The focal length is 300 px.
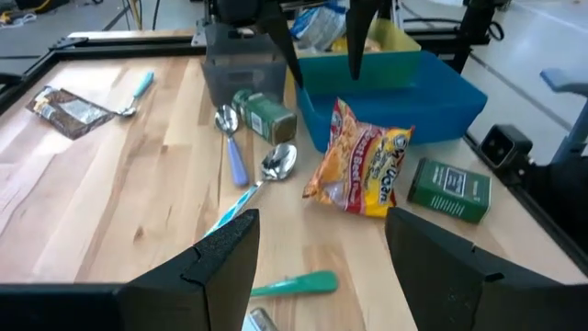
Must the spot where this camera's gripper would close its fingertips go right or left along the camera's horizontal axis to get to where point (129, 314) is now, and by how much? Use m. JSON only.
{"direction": "left", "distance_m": 0.031}

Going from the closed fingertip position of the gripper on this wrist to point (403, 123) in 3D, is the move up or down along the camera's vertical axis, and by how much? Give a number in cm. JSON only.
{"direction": "up", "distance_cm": 8.0}

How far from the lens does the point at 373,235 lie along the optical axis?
0.319 m

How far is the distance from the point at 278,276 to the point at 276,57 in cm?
48.0

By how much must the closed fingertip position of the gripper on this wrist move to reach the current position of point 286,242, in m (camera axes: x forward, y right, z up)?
(0.201, -0.021, -0.058)

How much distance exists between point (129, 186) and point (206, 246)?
34.6cm

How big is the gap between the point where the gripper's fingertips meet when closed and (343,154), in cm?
21.7

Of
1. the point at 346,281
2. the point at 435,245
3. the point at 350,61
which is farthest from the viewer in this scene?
the point at 350,61

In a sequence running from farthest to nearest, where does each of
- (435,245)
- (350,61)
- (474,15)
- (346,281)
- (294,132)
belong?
(474,15) → (294,132) → (350,61) → (346,281) → (435,245)

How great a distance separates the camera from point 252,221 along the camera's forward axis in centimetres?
9.3

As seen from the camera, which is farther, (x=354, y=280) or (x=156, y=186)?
(x=156, y=186)

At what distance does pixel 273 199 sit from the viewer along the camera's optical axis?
35.5 centimetres

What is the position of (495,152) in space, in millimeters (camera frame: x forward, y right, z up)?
(389, 263, 21)

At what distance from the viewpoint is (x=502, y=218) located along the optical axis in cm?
34.0

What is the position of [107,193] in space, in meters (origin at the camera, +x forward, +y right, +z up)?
(0.357, -0.229, -0.030)

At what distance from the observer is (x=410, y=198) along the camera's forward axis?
0.353 meters

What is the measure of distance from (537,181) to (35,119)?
0.727 m

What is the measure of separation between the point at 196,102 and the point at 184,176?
0.186m

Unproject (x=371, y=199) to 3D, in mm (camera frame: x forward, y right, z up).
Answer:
(324, 82, -33)

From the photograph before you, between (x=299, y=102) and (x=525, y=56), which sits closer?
(x=299, y=102)

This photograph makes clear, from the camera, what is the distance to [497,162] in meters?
0.389

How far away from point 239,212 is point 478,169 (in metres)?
0.321

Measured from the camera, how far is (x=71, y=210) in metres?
0.337

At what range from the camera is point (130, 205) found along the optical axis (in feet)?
1.130

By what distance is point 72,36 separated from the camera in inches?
29.08

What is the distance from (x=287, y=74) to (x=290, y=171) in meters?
0.247

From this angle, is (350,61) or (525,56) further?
(525,56)
